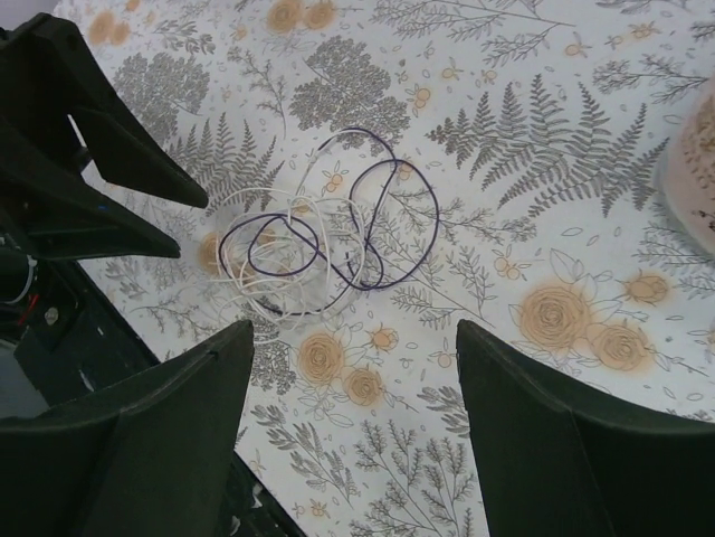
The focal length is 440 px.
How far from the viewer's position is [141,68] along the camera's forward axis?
49.4 centimetres

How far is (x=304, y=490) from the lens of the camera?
33.1 cm

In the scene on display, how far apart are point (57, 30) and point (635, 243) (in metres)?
0.348

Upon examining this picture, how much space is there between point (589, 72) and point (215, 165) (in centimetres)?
32.4

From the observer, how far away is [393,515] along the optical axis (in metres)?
0.303

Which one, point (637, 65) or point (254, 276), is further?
point (254, 276)

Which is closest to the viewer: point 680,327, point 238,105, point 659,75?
point 680,327

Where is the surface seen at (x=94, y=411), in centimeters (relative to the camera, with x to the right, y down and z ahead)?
(-4.3, 2.3, 7.2)

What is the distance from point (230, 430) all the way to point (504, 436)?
0.073m

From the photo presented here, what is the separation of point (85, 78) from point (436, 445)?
31.0 cm

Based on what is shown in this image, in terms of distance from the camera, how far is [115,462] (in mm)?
66

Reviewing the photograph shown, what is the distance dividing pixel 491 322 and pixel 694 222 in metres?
0.128

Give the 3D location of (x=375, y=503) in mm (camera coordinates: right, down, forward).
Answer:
(13, 163, 309)

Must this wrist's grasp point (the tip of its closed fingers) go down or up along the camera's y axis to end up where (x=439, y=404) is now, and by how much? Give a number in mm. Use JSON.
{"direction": "down", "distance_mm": 71}

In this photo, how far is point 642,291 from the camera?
26.6cm

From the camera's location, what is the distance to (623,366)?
0.264 m

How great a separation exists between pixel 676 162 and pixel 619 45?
11.1 cm

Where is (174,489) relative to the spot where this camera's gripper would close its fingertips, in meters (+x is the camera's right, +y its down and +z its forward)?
(-0.035, 0.024, -0.063)

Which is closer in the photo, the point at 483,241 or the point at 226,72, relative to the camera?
the point at 483,241

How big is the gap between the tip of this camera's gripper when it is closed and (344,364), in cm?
19.3

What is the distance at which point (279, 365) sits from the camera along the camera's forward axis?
35.8 centimetres

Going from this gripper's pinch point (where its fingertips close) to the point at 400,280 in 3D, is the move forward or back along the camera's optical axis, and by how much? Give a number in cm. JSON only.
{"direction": "forward", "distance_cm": 17.6}

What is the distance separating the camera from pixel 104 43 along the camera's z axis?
20.90 inches

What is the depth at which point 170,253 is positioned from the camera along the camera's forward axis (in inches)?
10.51

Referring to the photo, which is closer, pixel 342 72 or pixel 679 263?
pixel 679 263

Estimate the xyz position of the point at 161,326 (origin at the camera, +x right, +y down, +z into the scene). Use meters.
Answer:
(-0.187, 0.050, 0.416)

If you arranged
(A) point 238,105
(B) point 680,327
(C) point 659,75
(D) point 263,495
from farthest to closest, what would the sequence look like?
(A) point 238,105 > (D) point 263,495 > (C) point 659,75 > (B) point 680,327
